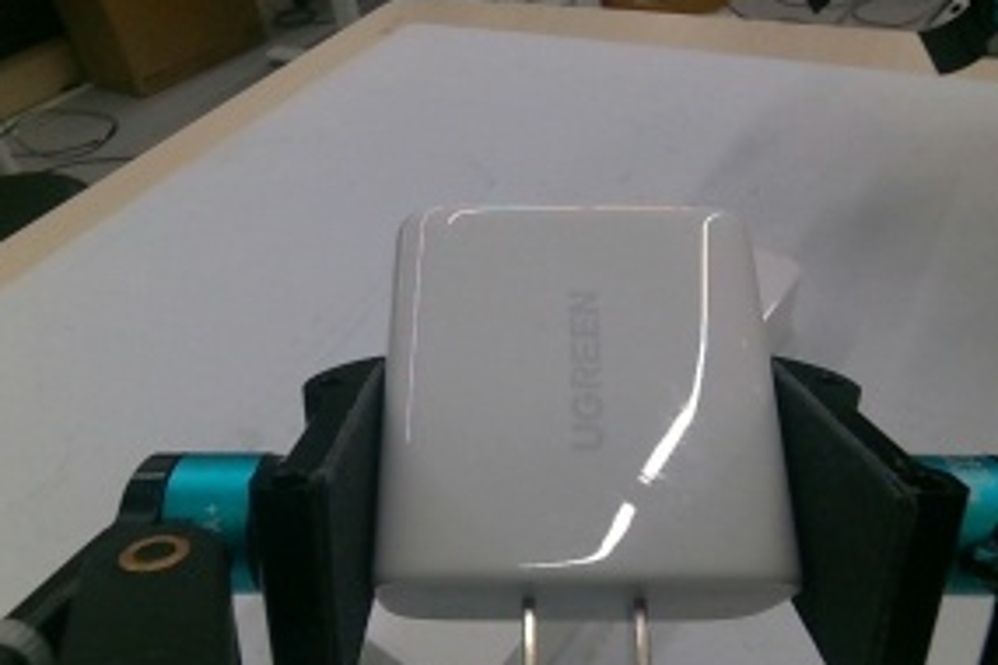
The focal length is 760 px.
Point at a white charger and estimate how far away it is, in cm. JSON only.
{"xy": [583, 484], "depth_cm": 9.1}
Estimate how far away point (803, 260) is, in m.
0.358
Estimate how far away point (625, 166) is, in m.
0.440
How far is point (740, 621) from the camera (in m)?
0.224
